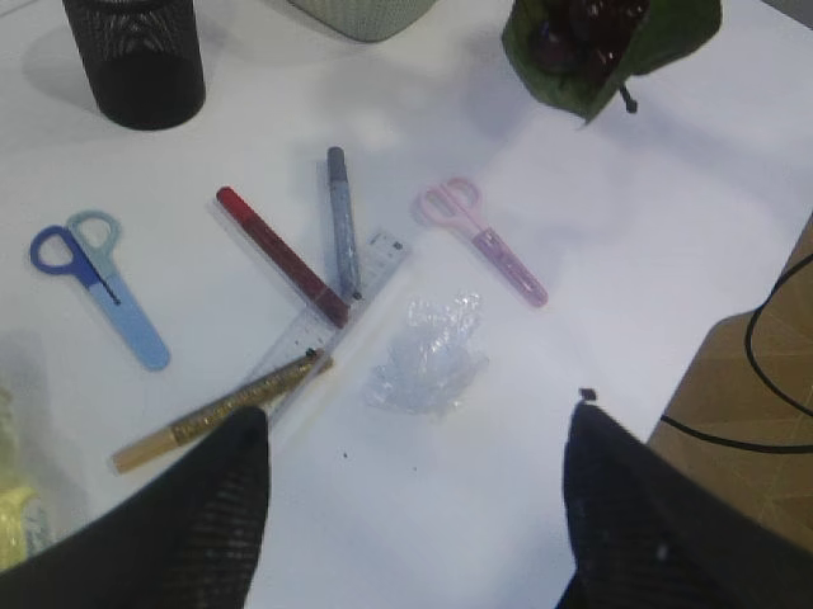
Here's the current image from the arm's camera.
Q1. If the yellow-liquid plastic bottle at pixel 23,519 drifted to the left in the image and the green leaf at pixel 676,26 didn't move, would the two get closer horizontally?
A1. no

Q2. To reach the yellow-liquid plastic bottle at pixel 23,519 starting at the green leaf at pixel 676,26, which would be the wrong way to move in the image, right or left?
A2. right

